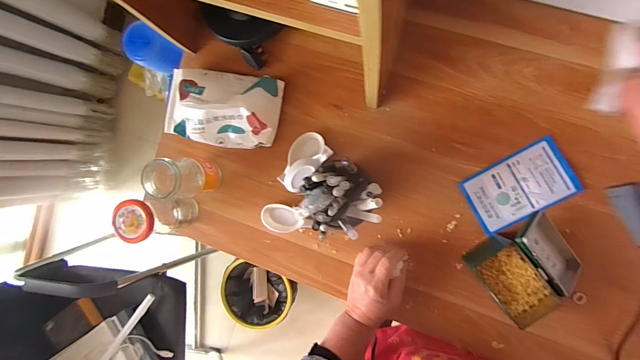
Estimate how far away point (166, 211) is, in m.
0.463
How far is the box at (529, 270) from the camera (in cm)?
43.6
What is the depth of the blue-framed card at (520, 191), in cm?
46.0
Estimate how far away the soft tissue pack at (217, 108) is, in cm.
50.6
